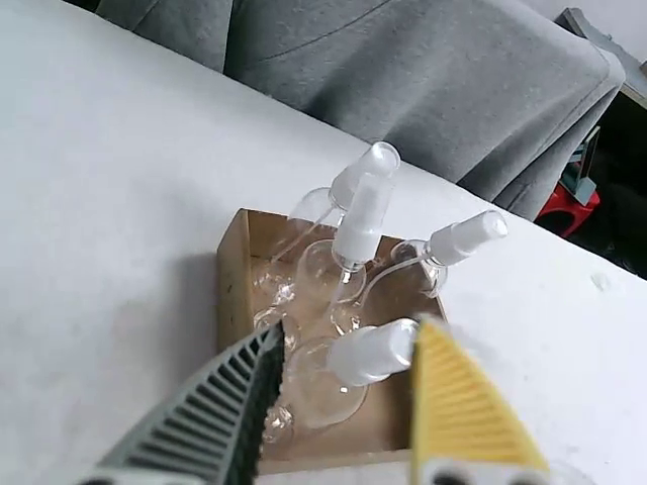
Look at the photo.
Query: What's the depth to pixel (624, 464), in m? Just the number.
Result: 0.39
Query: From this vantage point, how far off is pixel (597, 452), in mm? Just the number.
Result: 386
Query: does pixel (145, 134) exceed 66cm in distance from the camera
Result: Nope.
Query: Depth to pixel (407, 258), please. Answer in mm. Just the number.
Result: 288
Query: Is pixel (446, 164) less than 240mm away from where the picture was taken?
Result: Nope.
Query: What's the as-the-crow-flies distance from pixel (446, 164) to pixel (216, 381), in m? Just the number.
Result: 0.46
